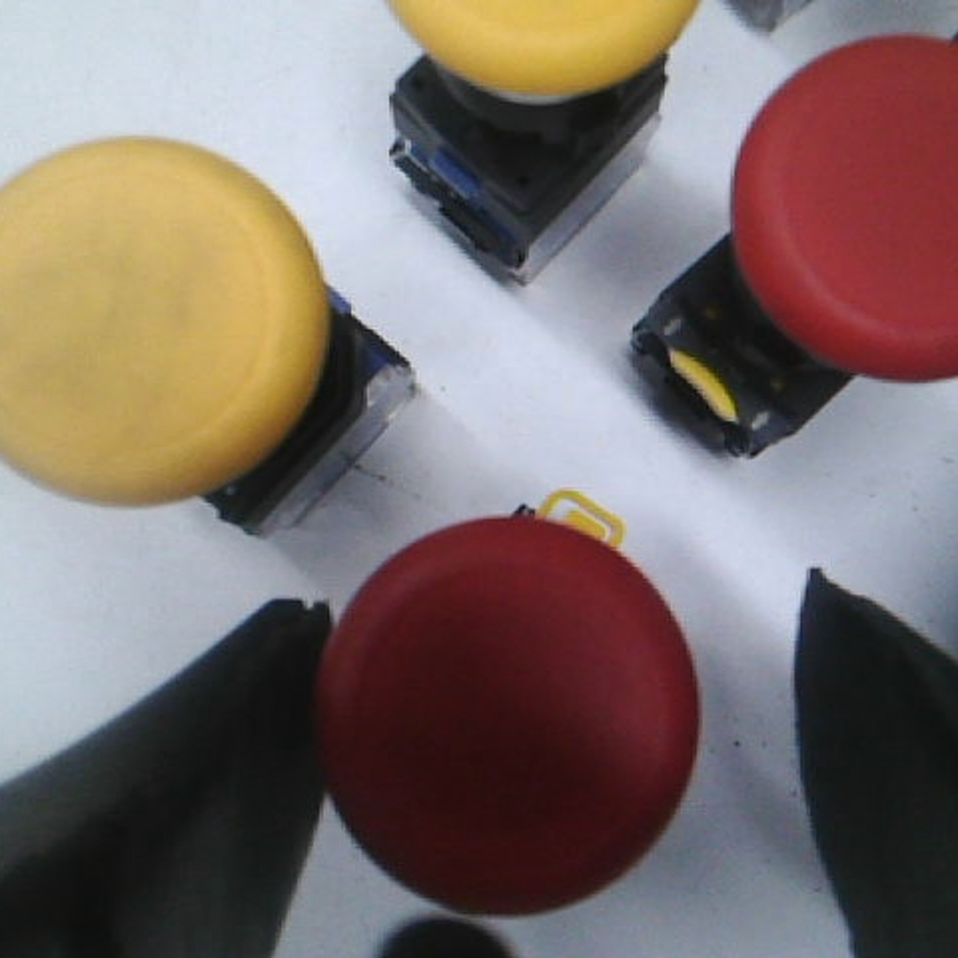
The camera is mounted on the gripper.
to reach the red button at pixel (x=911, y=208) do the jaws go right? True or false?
true
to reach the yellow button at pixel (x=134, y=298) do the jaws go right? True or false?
false
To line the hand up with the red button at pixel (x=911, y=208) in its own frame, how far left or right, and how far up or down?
right: 3.8 centimetres, up: 5.8 centimetres
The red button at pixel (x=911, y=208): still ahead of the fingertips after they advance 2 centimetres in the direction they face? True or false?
false
